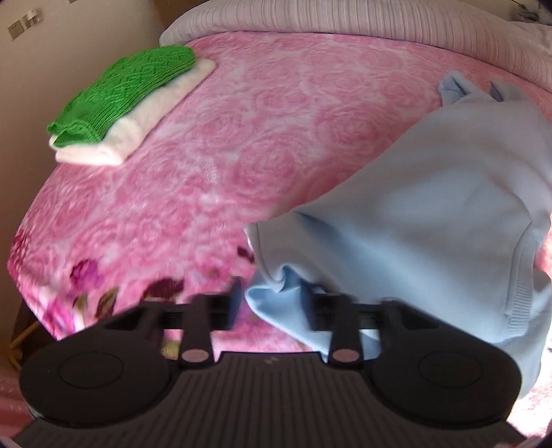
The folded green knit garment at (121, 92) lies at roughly 325 mm from the camera.
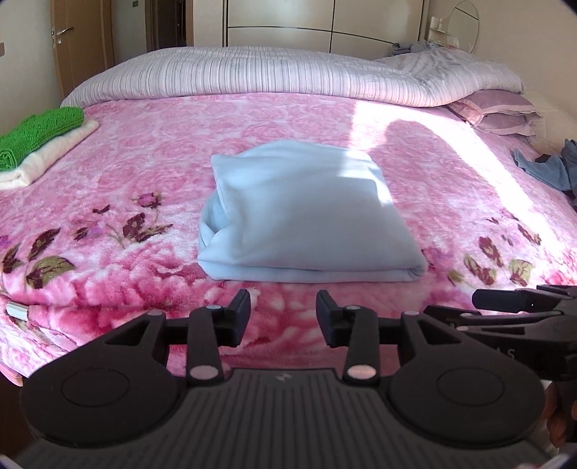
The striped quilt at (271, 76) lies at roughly 757 mm from the camera.
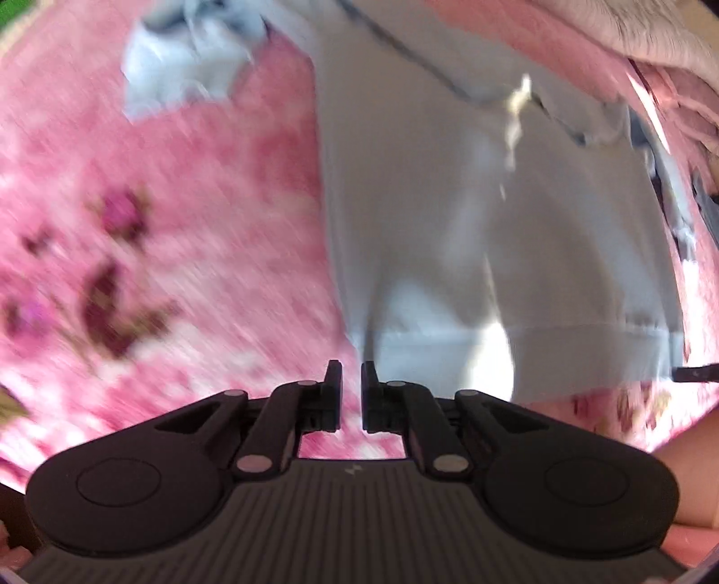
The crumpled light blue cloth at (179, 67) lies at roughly 206 mm from the camera.
